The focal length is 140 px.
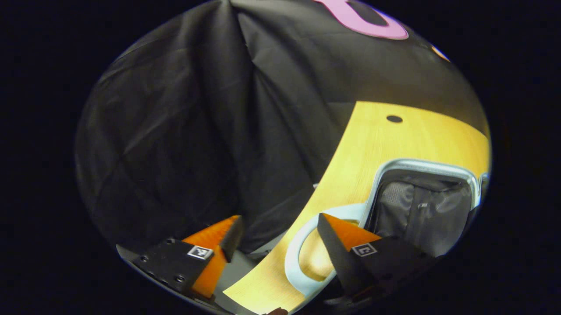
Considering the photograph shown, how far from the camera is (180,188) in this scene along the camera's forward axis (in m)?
0.42

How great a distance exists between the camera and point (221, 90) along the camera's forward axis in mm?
449

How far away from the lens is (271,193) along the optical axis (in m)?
0.70

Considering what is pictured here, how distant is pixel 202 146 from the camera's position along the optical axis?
0.46 metres

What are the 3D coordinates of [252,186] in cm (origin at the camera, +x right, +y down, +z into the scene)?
(-13.1, 14.2, 63.3)

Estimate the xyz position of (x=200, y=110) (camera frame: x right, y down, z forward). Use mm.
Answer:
(-290, -200, 422)

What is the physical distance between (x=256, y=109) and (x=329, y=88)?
0.32 m

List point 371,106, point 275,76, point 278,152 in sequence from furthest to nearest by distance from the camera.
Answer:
point 278,152 → point 275,76 → point 371,106

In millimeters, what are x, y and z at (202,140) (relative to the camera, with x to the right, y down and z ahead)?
(-288, -79, 460)

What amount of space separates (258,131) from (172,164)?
0.40m

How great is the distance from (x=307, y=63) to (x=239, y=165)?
0.55 meters

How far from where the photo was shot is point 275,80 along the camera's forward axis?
1.712 feet

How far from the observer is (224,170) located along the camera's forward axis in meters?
0.54

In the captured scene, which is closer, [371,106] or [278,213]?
[371,106]

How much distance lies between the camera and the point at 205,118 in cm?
44.7

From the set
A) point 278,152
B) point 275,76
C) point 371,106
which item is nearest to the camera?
point 371,106

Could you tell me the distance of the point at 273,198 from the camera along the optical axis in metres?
0.71

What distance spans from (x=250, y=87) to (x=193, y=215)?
65.5 cm

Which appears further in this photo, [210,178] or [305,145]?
[305,145]

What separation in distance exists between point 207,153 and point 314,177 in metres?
0.63

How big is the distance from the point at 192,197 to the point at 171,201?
9.7 cm

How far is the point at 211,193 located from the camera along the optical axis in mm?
517

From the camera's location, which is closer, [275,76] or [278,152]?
[275,76]
